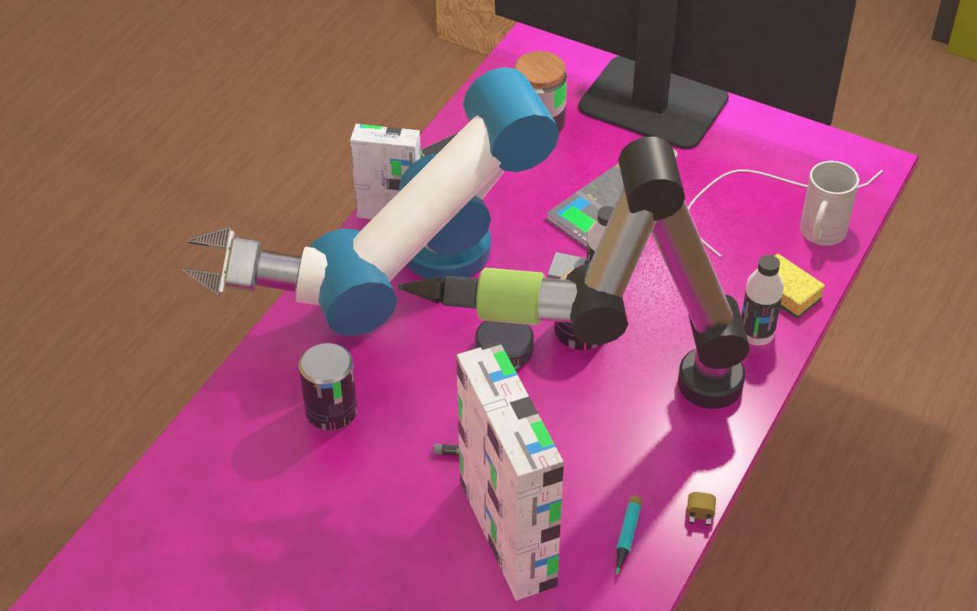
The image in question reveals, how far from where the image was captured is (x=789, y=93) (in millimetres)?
2553

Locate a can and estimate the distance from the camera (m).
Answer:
(328, 386), 2.170 m

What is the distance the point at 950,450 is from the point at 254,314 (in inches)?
56.25

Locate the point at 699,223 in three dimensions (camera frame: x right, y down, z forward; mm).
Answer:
(333, -129, 2521)

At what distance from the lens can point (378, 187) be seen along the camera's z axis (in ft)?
8.119

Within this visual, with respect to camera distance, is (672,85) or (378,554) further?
(672,85)

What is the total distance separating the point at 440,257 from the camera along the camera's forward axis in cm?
242.5

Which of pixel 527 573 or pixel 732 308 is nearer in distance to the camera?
pixel 527 573

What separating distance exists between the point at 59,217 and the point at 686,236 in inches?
75.75

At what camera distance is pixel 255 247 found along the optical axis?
2.261 m

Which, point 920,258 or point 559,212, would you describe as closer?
point 559,212

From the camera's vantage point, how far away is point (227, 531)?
6.992 feet

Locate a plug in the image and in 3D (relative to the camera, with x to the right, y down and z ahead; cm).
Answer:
[701, 506], at (28.3, 26.7, 212.4)

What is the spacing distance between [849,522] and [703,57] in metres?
0.952

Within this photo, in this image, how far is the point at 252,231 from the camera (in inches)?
137.83

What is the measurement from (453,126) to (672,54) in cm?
38.2

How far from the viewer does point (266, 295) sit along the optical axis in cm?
337.3

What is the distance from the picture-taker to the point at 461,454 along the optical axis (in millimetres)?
2124

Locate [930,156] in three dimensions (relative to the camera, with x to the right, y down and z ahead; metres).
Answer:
(1.013, -0.342, 3.657)
